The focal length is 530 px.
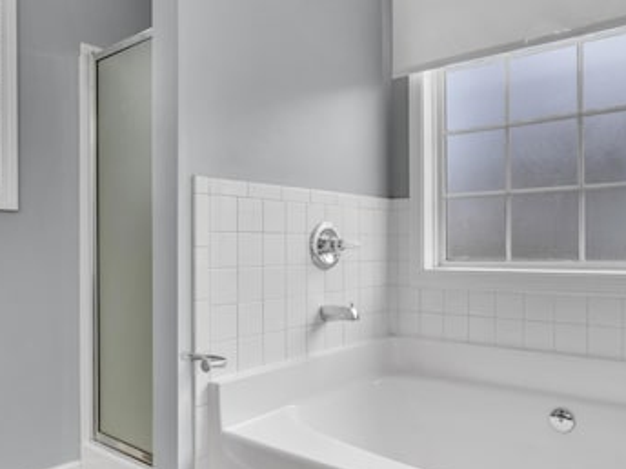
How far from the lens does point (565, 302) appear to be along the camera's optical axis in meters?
1.91

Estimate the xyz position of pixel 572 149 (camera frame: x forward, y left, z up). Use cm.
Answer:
(203, -100, 32)

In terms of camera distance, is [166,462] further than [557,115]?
No

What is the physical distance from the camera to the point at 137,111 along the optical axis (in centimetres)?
223

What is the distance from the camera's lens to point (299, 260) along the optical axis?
1887 millimetres

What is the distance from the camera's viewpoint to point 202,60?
1.61 m

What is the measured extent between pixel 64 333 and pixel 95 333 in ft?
0.43

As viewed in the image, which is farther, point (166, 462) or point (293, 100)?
point (293, 100)

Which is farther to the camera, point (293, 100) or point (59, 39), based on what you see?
point (59, 39)

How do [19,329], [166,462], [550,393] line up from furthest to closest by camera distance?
[19,329], [550,393], [166,462]

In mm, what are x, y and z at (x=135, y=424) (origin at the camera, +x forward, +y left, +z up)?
(2165, 733, -790)

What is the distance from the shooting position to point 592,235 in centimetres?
197

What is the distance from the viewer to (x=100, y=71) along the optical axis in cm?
241

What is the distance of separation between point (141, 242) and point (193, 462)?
98 cm

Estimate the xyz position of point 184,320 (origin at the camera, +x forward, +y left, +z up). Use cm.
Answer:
(153, 37, -25)

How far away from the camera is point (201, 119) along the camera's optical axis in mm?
1599

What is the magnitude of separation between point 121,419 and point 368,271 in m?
1.23

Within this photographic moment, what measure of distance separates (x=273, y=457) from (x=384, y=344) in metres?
0.95

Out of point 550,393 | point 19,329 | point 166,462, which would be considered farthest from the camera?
point 19,329

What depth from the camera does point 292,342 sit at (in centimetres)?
184

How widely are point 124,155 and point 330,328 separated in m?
1.15

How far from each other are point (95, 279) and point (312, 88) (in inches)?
50.9

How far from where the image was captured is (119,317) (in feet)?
7.51
